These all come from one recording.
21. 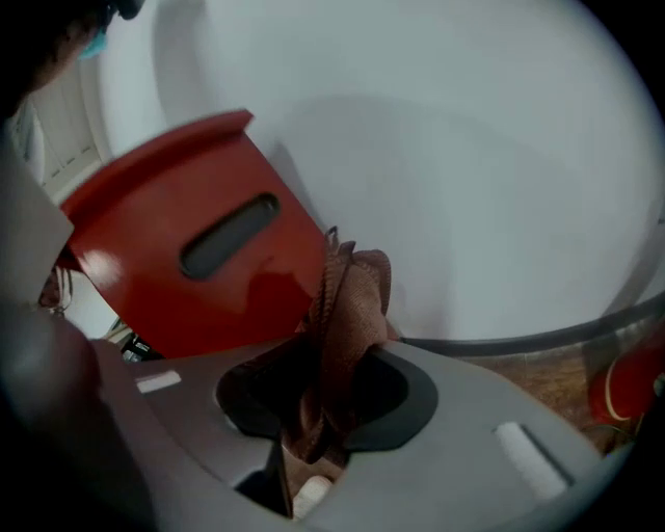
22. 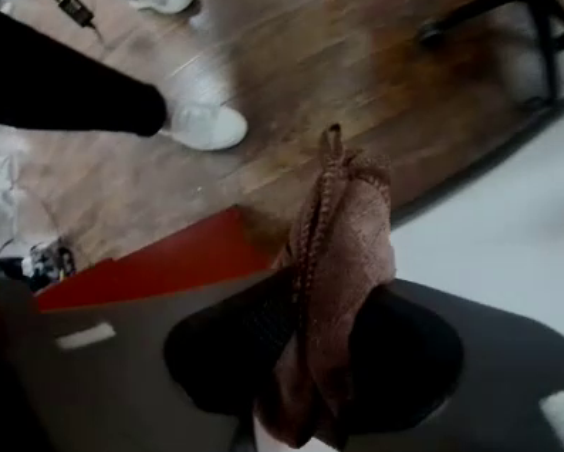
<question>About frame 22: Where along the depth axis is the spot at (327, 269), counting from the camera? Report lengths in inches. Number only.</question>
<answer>3.7</answer>
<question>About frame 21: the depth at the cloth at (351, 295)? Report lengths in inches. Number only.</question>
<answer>3.8</answer>
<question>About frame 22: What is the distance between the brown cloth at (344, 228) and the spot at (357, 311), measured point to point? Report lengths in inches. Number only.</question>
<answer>1.4</answer>
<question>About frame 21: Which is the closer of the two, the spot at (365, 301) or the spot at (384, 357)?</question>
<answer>spot at (384, 357)</answer>
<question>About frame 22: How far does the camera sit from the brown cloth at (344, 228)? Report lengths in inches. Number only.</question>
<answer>3.6</answer>
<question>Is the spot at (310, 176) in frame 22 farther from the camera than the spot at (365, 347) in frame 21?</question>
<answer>Yep</answer>
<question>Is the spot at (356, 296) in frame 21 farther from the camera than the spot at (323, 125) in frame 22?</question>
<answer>Nope</answer>
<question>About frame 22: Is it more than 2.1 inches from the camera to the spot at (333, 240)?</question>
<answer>Yep</answer>
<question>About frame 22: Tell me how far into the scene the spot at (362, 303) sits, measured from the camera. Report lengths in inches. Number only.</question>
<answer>3.3</answer>
